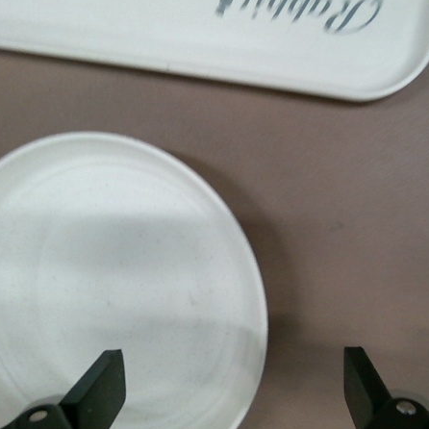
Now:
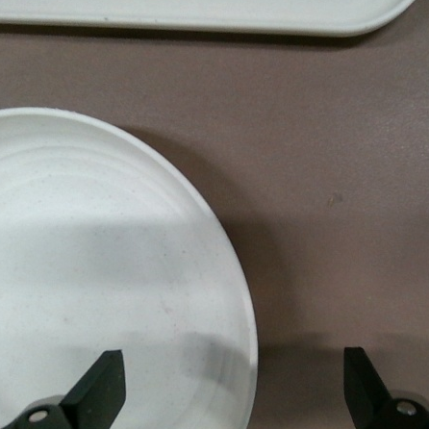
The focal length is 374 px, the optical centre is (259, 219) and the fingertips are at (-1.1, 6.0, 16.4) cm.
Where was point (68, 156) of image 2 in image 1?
[124, 171]
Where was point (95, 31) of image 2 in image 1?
[156, 73]
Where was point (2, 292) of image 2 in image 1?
[57, 276]
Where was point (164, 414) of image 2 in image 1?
[183, 386]
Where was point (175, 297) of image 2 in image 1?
[201, 293]
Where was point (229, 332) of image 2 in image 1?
[243, 325]
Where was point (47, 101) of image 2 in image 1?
[110, 123]
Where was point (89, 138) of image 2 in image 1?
[144, 160]
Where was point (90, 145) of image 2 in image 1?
[144, 165]
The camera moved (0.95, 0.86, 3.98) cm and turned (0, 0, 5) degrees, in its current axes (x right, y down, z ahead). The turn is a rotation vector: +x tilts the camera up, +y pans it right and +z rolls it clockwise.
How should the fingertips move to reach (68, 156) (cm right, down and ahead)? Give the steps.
Same point in image 1: (124, 171)
Lens distortion: small
Corrected for the turn = (124, 171) rotated by (0, 0, -5) degrees = (120, 183)
Disparity in x = 120 - 68 = 52 px
Pixels from centre = 120 - 259 = -139 px
Depth = (focal length * move right - pixels from centre * move ahead) / disparity = (374 * 0.95 - (-139) * 3.98) / 52 = (355.3 - (-553.22)) / 52 = 908.52 / 52 = 17.5 cm
Right of the camera = (x - centre x) * depth / focal length = (68 - 259) * 17.5 / 374 = -8.9 cm
Down from the camera = (y - centre y) * depth / focal length = (156 - 219) * 17.5 / 374 = -2.9 cm
From the fingertips = (right, down, depth) - fingertips = (-8.9, -2.9, 17.5) - (-1.1, 6.0, 16.4) = (-7.8, -8.9, 1.1) cm
Between the fingers? no
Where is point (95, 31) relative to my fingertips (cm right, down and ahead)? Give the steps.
Same point in image 1: (156, 73)
Lens distortion: small
Corrected for the turn = (156, 73) rotated by (0, 0, -5) degrees = (144, 83)
Disparity in y = 83 - 31 = 52 px
Pixels from centre = 83 - 219 = -136 px
Depth = (focal length * move down - pixels from centre * move ahead) / disparity = (374 * 0.86 - (-136) * 3.98) / 52 = (321.64 - (-541.28)) / 52 = 862.92 / 52 = 16.6 cm
Right of the camera: about -7.4 cm
Down from the camera: about -8.5 cm
From the fingertips = (right, down, depth) - fingertips = (-7.4, -8.5, 16.6) - (-1.1, 6.0, 16.4) = (-6.3, -14.5, 0.2) cm
Between the fingers? no
